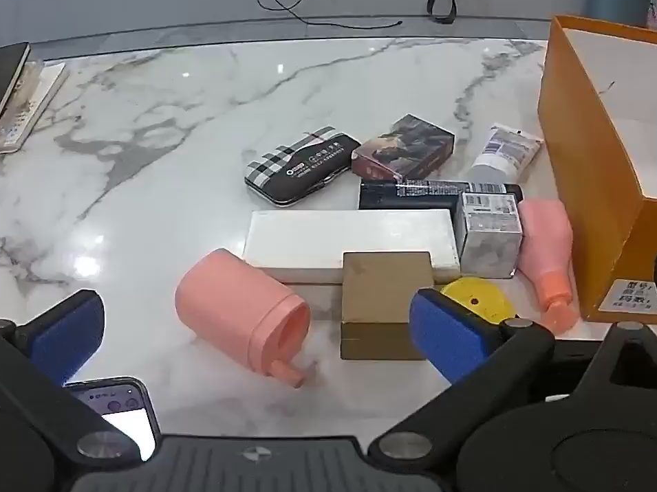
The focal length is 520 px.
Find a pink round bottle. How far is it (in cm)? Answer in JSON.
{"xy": [241, 310], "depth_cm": 29.8}
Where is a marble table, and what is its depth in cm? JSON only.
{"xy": [186, 100], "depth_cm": 61.2}
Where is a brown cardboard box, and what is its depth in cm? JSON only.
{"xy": [385, 299], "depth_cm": 29.6}
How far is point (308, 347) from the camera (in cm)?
32.9
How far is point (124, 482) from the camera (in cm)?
5.2
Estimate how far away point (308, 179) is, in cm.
44.0
